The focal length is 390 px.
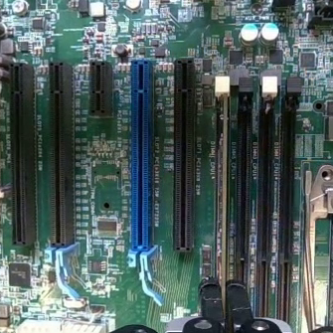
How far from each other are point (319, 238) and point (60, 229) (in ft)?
0.413

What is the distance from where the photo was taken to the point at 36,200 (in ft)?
0.666

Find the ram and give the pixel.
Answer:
(224, 193)

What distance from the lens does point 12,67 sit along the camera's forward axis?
19.5 centimetres

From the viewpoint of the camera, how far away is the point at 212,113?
0.619 feet

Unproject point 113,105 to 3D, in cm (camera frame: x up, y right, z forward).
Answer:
(3.0, -2.6, 19.7)

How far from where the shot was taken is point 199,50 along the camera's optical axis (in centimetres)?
19.0

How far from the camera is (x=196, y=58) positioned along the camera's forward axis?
19.0 cm

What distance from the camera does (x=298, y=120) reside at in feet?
0.600

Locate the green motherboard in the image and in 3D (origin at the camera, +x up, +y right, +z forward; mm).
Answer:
(108, 203), at (-19, -29, 199)

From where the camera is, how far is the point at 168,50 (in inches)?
7.56

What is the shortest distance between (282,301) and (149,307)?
0.066m

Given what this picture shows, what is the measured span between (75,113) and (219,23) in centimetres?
8.3

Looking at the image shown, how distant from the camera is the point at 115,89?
0.645ft

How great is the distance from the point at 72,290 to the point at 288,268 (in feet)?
0.341

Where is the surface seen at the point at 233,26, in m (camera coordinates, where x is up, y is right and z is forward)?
(0.067, 0.032, 0.187)

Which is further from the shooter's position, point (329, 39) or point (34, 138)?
point (34, 138)
